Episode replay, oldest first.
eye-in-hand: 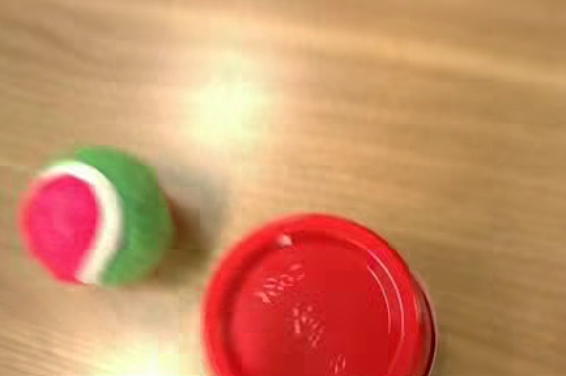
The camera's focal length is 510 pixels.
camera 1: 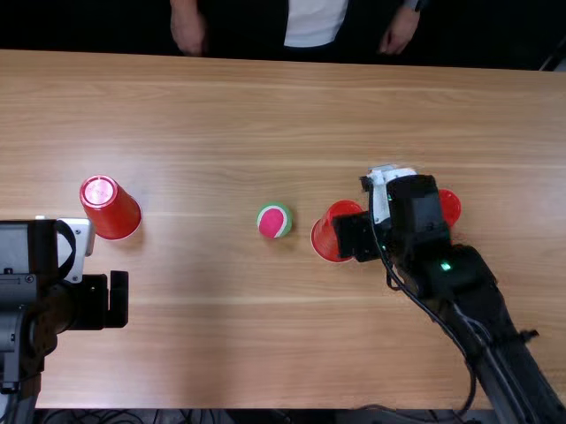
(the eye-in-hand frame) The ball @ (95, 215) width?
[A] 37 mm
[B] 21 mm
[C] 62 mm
[C] 62 mm
